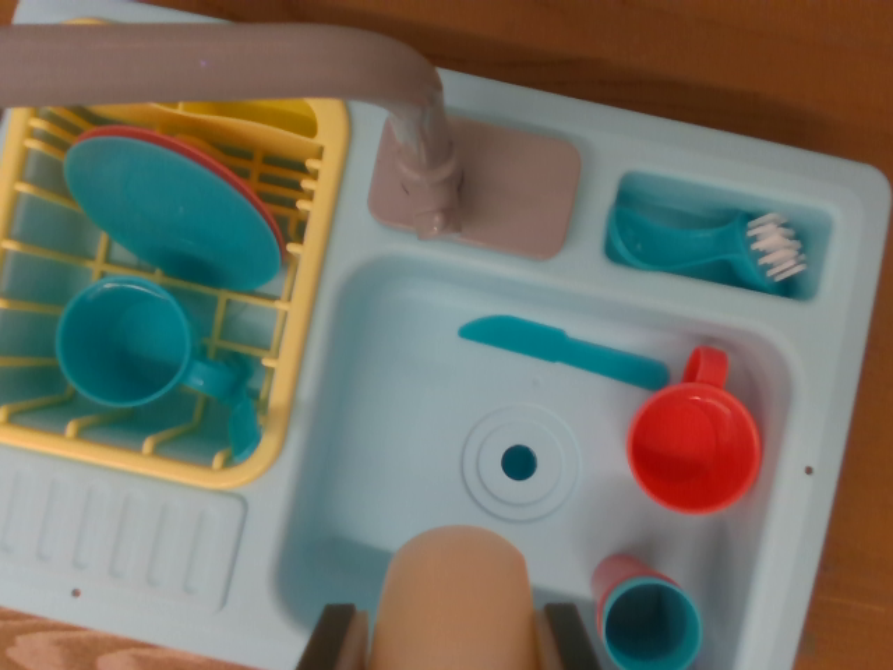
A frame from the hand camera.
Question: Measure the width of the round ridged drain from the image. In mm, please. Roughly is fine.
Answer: 58 mm

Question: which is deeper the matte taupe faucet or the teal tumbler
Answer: The teal tumbler

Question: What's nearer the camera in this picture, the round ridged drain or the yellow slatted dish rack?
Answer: The yellow slatted dish rack

